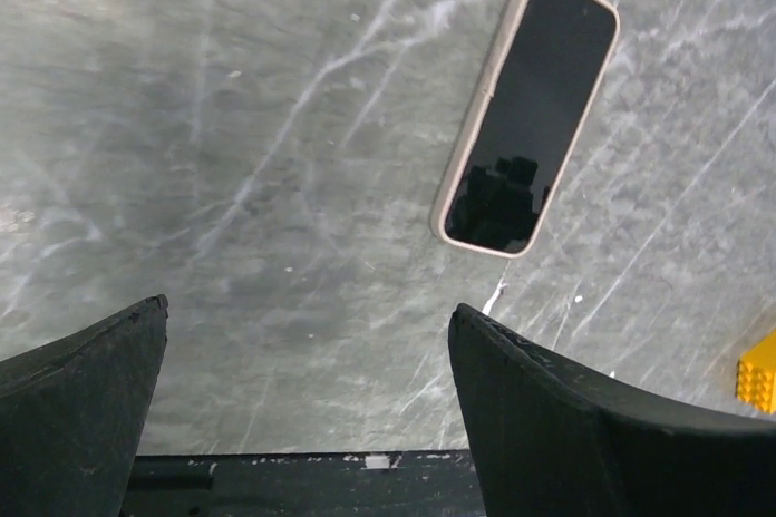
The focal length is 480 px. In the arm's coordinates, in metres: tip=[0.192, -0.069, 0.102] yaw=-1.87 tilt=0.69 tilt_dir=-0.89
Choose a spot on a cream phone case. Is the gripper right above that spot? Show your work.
Cream phone case: at (461, 152)
Where the gripper would land: (231, 228)
Gap right in the image ≈ 0.124 m
Gap up in the image ≈ 0.032 m
Image right, in the arm's axes = (cos(yaw), sin(yaw)) = (cos(-1.87), sin(-1.87)) = (-0.295, -0.956)
Image up, in the arm's axes = (-sin(yaw), cos(yaw)) = (0.956, -0.295)
Move = gap right × image right + gap up × image up = 0.124 × (-0.295, -0.956) + 0.032 × (0.956, -0.295) = (-0.006, -0.128) m
Target = tip + move = (0.192, -0.069) + (-0.006, -0.128) = (0.186, -0.197) m
Length of the move = √((-0.006)² + (-0.128)²) = 0.128 m
Lined up (within 0.02 m)? 0.128 ≥ 0.02, so no
